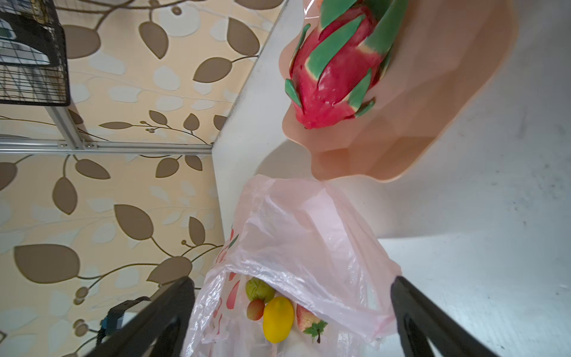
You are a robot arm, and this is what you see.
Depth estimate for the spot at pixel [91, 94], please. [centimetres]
Around 51.4 cm.

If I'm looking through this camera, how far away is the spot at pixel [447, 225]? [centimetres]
Around 20.0 cm.

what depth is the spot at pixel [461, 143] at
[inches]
Around 7.4 in.

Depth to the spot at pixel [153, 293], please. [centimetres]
Around 67.0 cm.

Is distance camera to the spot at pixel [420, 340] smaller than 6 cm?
Nope.

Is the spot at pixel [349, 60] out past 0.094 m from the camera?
Yep.

